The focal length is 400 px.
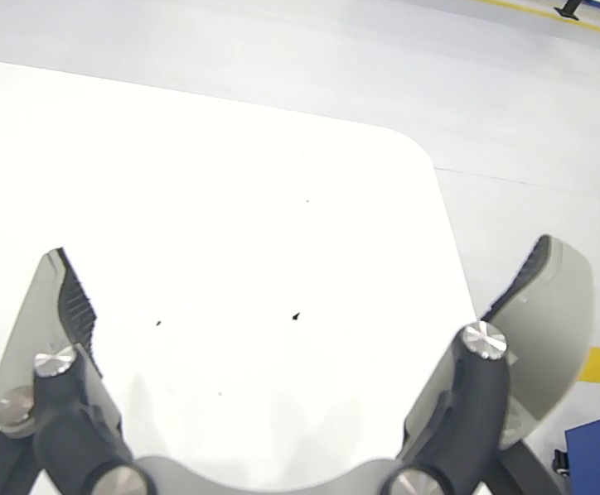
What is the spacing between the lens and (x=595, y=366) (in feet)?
3.689

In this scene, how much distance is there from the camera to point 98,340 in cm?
24.2

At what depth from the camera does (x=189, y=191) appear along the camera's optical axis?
0.328 meters

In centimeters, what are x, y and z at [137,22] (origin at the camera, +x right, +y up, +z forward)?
(-72.0, 97.3, 162.5)

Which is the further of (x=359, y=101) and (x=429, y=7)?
(x=429, y=7)

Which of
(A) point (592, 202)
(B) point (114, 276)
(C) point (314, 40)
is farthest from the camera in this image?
(C) point (314, 40)

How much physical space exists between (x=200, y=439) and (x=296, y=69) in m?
1.648

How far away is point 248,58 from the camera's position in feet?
5.322

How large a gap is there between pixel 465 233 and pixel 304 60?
1.006 m

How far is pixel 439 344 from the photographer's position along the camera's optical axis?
0.947 ft

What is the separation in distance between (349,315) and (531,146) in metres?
1.691

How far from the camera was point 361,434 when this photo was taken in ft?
0.795

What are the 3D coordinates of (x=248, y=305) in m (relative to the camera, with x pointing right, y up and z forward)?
(-0.040, -0.040, 0.278)

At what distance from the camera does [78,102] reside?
36.3 centimetres

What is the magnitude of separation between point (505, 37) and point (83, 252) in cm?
265.8

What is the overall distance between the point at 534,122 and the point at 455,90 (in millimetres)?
377

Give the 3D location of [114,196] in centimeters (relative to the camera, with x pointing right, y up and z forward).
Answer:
(-15.2, 4.1, 30.9)

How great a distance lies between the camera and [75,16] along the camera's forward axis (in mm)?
1571

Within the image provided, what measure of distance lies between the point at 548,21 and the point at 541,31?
0.741 feet

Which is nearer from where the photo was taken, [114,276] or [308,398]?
[308,398]

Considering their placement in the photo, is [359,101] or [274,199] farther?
[359,101]

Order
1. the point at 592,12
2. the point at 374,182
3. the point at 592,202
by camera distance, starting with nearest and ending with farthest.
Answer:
1. the point at 374,182
2. the point at 592,202
3. the point at 592,12

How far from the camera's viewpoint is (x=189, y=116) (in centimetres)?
38.2
